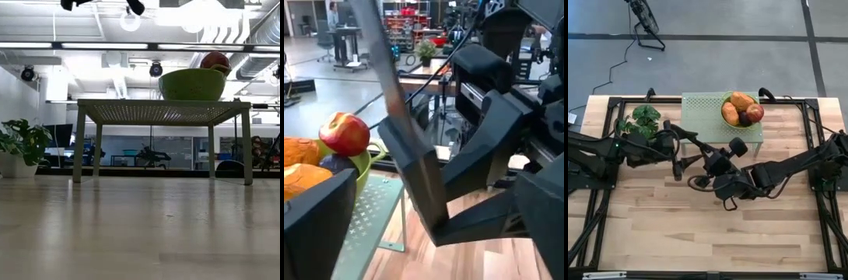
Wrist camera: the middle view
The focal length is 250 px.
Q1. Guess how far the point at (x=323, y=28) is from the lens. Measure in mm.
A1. 5203 mm

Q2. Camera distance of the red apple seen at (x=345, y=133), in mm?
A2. 326 mm

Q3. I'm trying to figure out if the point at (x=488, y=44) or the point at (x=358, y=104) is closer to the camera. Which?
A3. The point at (x=488, y=44)

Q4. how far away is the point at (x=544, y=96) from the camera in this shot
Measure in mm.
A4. 153 mm

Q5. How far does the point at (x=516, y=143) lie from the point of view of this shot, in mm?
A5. 160 mm

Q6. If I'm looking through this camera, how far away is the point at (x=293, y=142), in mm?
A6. 322 mm

